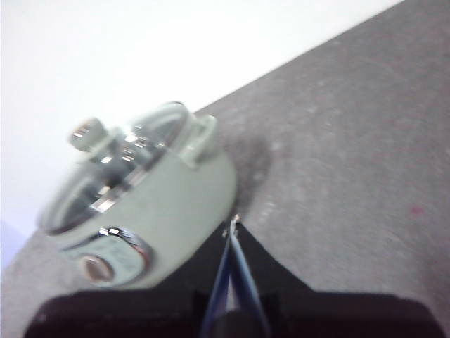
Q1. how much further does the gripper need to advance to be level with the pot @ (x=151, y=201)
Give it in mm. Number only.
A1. 182

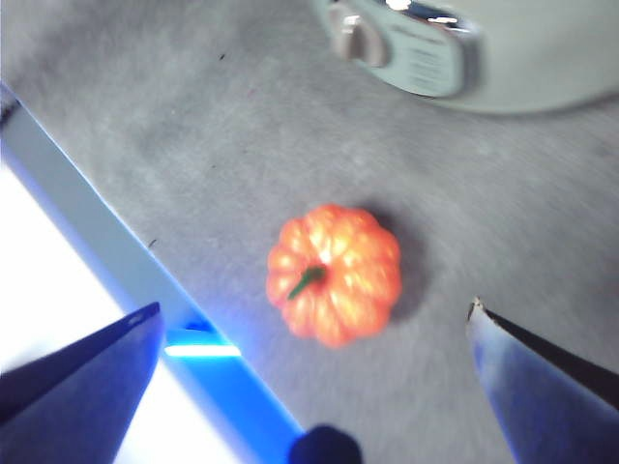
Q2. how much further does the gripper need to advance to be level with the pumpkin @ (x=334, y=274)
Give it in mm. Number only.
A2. 109

